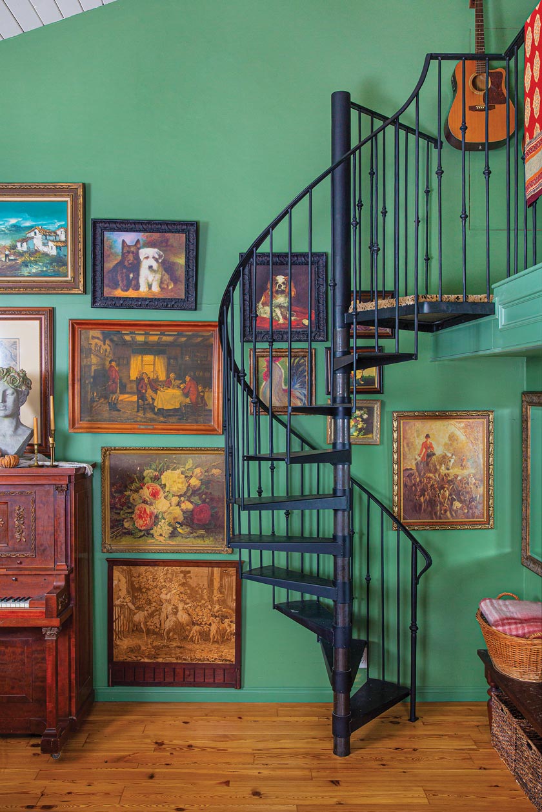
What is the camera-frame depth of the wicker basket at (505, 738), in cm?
273.0
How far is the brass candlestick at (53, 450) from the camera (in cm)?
303.9
